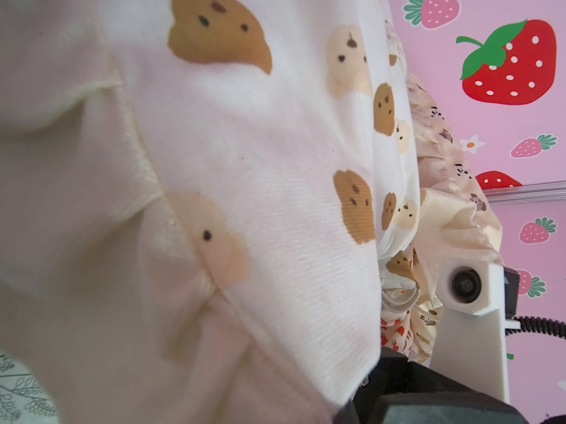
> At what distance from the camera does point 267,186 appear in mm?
approximately 80 millimetres
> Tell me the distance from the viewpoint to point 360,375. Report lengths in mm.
approximately 78 millimetres
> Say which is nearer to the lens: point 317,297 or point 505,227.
point 317,297
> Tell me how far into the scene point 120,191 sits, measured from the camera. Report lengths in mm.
approximately 78 millimetres
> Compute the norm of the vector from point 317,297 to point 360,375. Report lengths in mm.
approximately 25 millimetres
